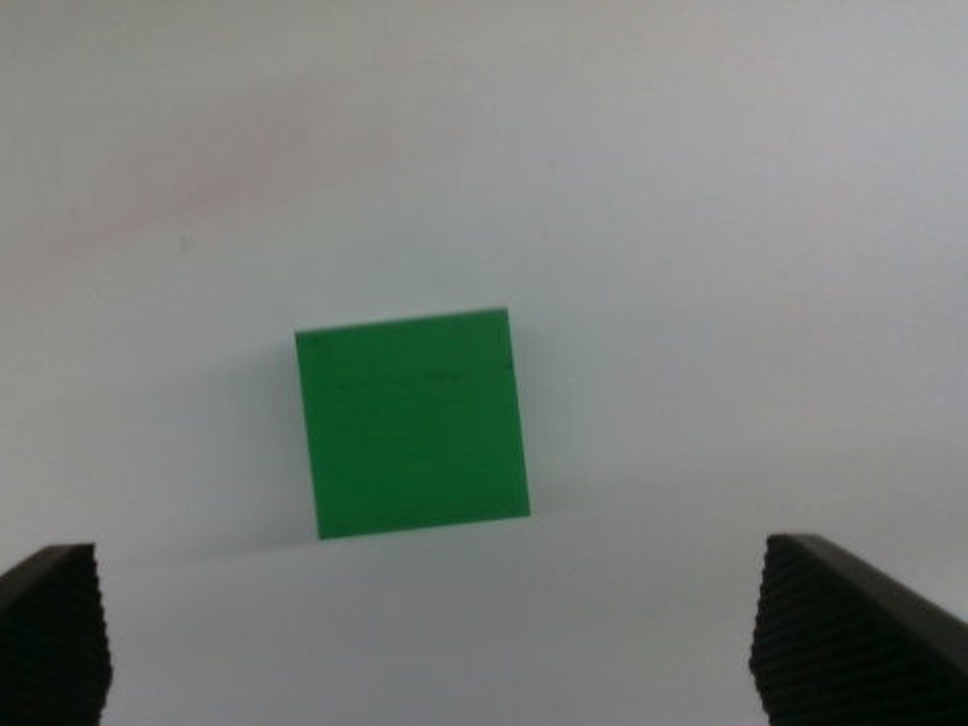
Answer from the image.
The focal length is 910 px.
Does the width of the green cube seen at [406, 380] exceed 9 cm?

no

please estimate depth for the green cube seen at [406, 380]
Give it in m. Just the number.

0.217

